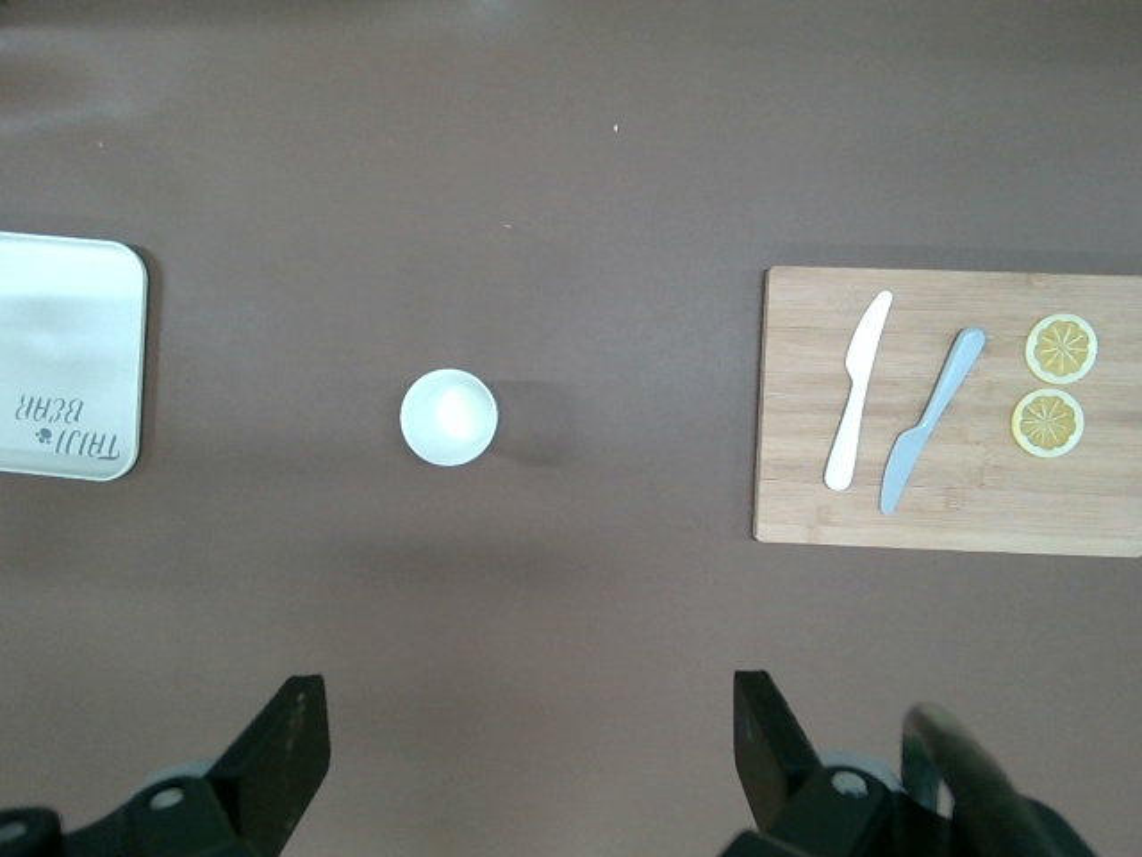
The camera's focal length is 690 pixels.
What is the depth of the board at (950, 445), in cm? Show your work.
Physical size ≈ 23.6 cm
Opposite edges: (947, 549), (956, 272)
Apparent size = √((956 − 947)² + (549 − 272)²) = 277 px
Depth = focal length × physical size ÷ apparent size = 690 × 23.6 ÷ 277 = 58.8 cm
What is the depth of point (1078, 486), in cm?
58.2
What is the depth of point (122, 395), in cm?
63.6
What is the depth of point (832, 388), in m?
0.59
